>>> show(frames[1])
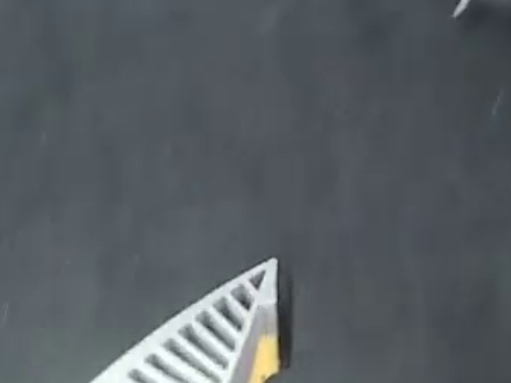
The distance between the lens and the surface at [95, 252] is 21.6 cm.
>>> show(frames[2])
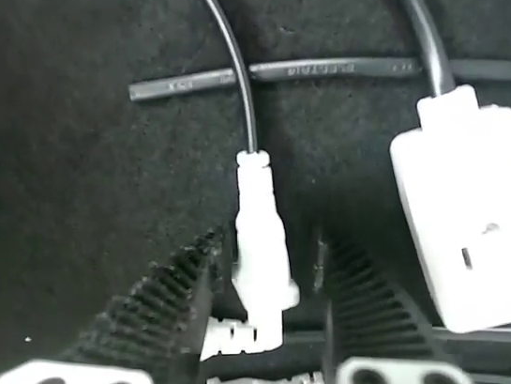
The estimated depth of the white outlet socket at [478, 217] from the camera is 9.5 cm.
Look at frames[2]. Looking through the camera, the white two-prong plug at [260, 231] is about 11.5 cm away.
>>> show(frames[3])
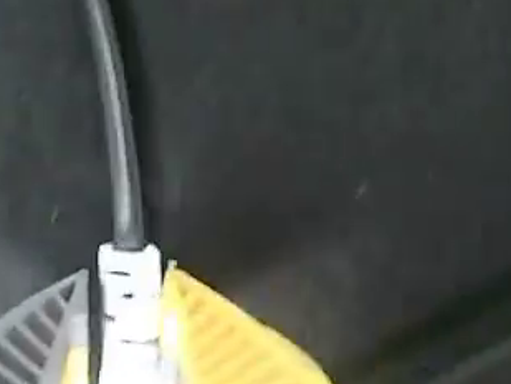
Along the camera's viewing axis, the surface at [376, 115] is 10.8 cm out.
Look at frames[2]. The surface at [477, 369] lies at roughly 14.0 cm from the camera.
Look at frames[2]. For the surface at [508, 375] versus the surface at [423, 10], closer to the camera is the surface at [423, 10].
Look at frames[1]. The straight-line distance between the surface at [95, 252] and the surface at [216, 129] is 5.3 cm.
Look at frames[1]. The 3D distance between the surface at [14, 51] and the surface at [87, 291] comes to 7.4 cm.
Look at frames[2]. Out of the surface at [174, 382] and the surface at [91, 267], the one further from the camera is the surface at [91, 267].
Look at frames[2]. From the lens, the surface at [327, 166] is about 11.5 cm away.
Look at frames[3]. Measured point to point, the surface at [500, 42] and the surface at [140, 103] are 4.9 cm apart.
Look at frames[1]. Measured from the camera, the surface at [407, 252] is 20.2 cm away.
